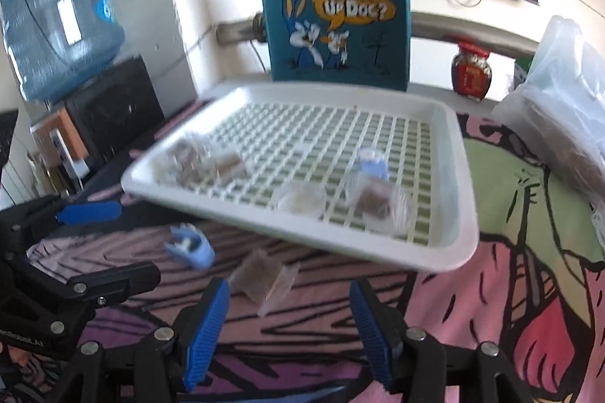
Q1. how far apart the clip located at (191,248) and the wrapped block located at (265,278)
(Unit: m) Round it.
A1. 0.07 meters

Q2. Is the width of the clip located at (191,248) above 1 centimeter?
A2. Yes

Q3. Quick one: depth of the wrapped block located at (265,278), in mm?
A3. 158 millimeters

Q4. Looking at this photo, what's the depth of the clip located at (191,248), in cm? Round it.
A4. 19 centimeters

